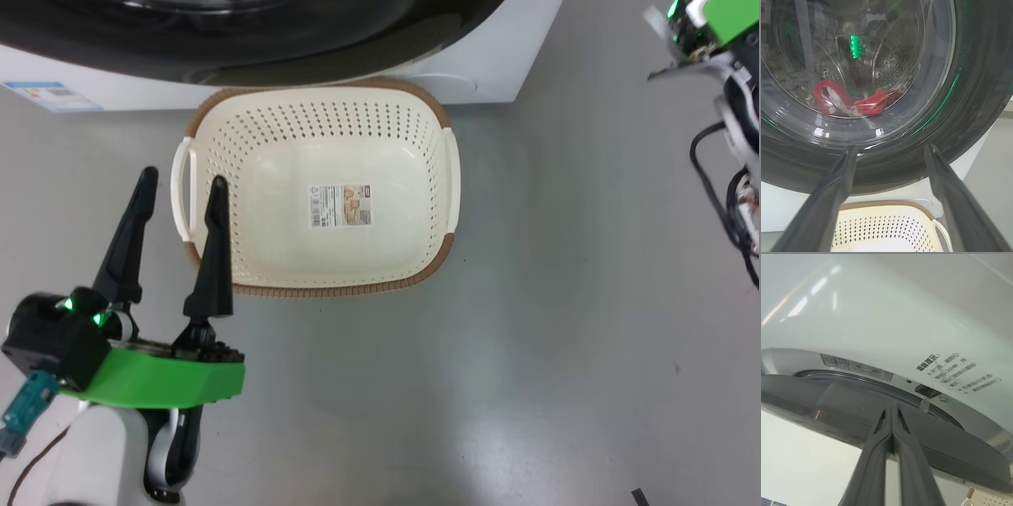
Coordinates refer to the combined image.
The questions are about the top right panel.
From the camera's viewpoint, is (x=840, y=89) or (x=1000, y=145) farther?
(x=1000, y=145)

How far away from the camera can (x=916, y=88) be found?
1.068 ft

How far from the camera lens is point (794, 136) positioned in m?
0.291

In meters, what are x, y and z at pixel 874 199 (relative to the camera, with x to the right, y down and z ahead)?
(-0.031, 0.188, 0.419)

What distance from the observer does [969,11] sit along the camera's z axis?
208 mm

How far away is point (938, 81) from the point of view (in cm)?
28.6

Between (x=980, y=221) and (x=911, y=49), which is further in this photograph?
(x=911, y=49)

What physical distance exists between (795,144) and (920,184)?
29.3cm

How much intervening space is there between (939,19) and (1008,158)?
3.191 ft

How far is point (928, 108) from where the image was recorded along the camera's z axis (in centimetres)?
29.9

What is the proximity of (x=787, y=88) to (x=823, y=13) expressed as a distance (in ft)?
0.491

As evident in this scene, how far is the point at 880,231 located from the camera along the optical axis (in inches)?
17.88

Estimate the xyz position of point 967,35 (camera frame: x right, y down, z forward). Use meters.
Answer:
(0.105, -0.117, 0.222)

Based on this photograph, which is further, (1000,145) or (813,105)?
(1000,145)

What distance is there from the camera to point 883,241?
458mm

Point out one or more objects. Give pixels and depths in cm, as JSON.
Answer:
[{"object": "washing machine door", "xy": [981, 105], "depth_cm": 26.0}]

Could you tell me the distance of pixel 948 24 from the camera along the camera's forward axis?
0.816ft

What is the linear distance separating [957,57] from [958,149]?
0.151 meters
